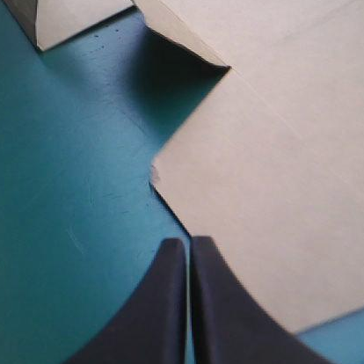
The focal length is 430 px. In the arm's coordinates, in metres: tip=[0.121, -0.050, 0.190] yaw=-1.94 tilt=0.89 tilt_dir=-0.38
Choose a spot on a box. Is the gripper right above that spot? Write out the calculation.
Box: pixel (319, 177)
Spot straight below the gripper: (186, 336)
Error right in the image ≈ 0.085 m
Error up in the image ≈ 0.090 m
Image right, in the arm's axes = (cos(yaw), sin(yaw)) = (cos(-1.94), sin(-1.94)) = (-0.361, -0.933)
Image up, in the arm's axes = (-sin(yaw), cos(yaw)) = (0.933, -0.361)
Move = error right × image right + error up × image up = 0.085 × (-0.361, -0.933) + 0.090 × (0.933, -0.361) = (0.053, -0.112) m
Target = tip + move = (0.121, -0.050) + (0.053, -0.112) = (0.174, -0.162) m
Length of the move = √(0.053² + (-0.112)²) = 0.124 m
Lined up (within 0.02 m)? 0.124 ≥ 0.02, so no
